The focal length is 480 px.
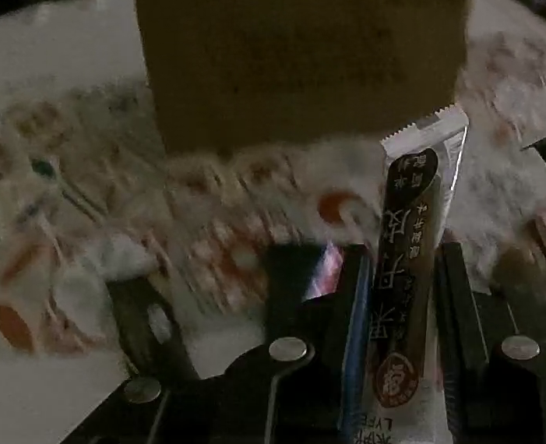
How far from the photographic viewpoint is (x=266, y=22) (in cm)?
28.7

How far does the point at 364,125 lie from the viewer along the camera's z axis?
0.356 meters

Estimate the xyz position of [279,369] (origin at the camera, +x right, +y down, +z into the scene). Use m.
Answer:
(0.000, 0.026, 0.081)

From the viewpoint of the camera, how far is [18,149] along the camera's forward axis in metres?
0.392

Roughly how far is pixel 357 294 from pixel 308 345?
2.2 cm

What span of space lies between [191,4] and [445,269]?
0.239 meters

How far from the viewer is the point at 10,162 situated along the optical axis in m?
0.379

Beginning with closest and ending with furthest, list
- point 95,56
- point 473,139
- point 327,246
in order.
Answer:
point 327,246 < point 473,139 < point 95,56

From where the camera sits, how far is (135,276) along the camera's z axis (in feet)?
0.961

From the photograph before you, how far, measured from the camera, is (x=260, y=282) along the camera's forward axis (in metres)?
0.282

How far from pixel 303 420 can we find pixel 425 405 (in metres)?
0.047

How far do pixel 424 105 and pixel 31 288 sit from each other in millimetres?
315

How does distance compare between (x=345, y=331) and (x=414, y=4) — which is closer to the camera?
(x=345, y=331)

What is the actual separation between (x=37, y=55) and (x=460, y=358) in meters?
0.590

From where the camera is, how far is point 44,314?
27.5cm

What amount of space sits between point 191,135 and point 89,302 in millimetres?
145

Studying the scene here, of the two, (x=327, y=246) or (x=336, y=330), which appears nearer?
(x=336, y=330)

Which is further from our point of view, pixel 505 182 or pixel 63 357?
pixel 505 182

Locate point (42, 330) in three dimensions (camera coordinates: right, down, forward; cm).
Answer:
(-14.5, 7.0, 26.7)

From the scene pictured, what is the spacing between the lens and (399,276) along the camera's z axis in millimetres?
116

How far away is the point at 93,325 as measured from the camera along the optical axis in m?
0.270

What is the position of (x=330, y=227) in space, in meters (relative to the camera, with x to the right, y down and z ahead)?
(0.037, 0.003, 0.306)

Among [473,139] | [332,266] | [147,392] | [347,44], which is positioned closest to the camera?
[147,392]
